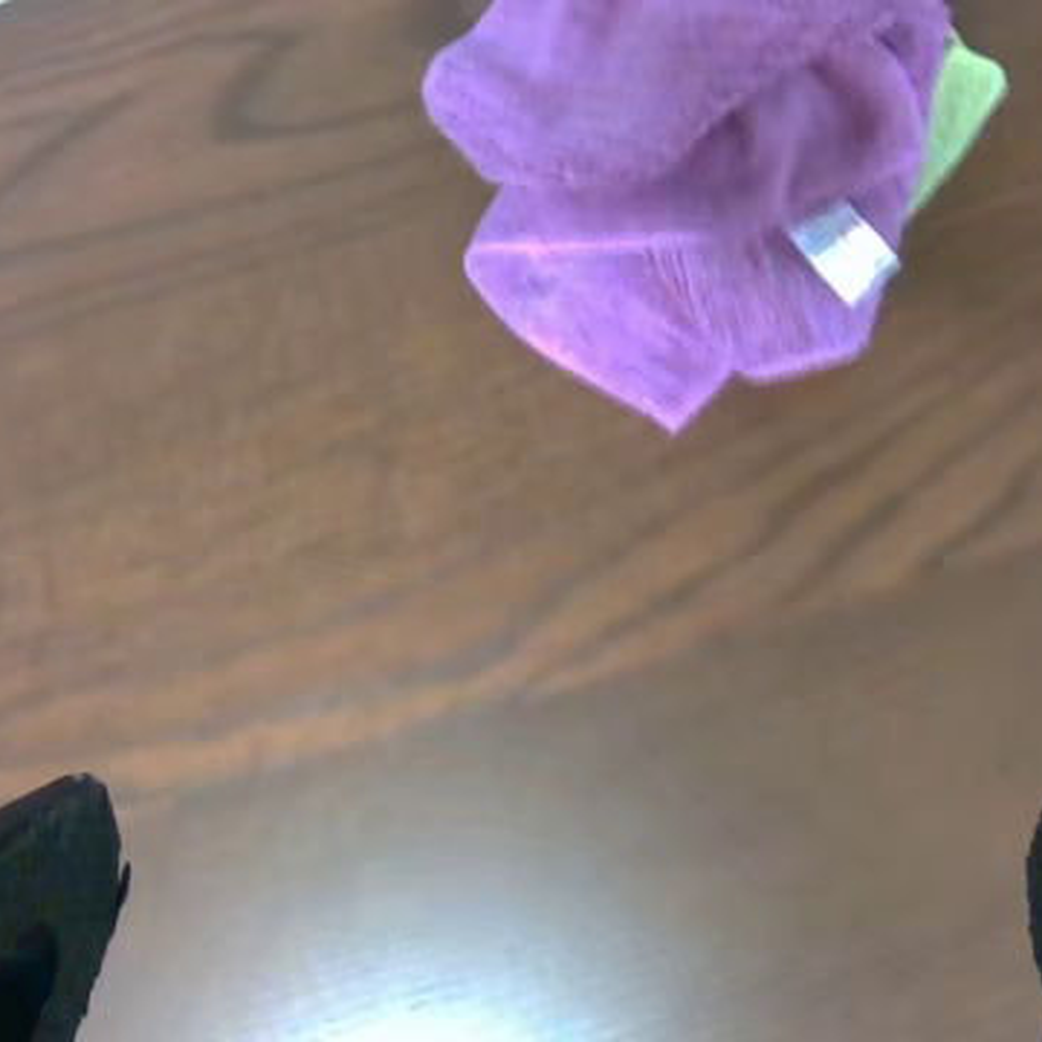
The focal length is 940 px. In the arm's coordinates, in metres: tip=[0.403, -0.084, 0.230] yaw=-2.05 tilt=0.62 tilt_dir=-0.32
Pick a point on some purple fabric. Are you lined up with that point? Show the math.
Purple fabric: pixel (667, 120)
Going straight down, the gripper lands at: (642, 743)
Gap right in the image ≈ 0.010 m
Gap up in the image ≈ 0.195 m
Image right, in the arm's axes = (cos(yaw), sin(yaw)) = (cos(-2.05), sin(-2.05)) = (-0.461, -0.887)
Image up, in the arm's axes = (-sin(yaw), cos(yaw)) = (0.887, -0.461)
Move = gap right × image right + gap up × image up = 0.010 × (-0.461, -0.887) + 0.195 × (0.887, -0.461) = (0.168, -0.099) m
Goal = tip + move = (0.403, -0.084) + (0.168, -0.099) = (0.571, -0.183) m
Distance to move = √(0.168² + (-0.099)²) = 0.195 m
Lined up (within 0.02 m)? 0.195 ≥ 0.02, so no
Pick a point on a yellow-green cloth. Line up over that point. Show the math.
Yellow-green cloth: pixel (973, 85)
Going straight down, the gripper lands at: (642, 743)
Gap right in the image ≈ 0.116 m
Gap up in the image ≈ 0.225 m
Image right, in the arm's axes = (cos(yaw), sin(yaw)) = (cos(-2.05), sin(-2.05)) = (-0.461, -0.887)
Image up, in the arm's axes = (-sin(yaw), cos(yaw)) = (0.887, -0.461)
Move = gap right × image right + gap up × image up = 0.116 × (-0.461, -0.887) + 0.225 × (0.887, -0.461) = (0.146, -0.207) m
Goal = tip + move = (0.403, -0.084) + (0.146, -0.207) = (0.549, -0.291) m
Distance to move = √(0.146² + (-0.207)²) = 0.253 m
Lined up to begin with (within 0.02 m)? 0.253 ≥ 0.02, so no
